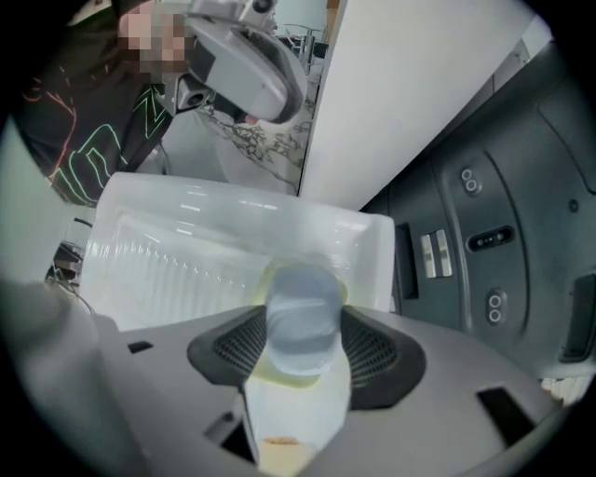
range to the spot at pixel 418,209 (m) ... 0.294
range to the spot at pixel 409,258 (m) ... 0.325
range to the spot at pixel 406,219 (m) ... 0.337
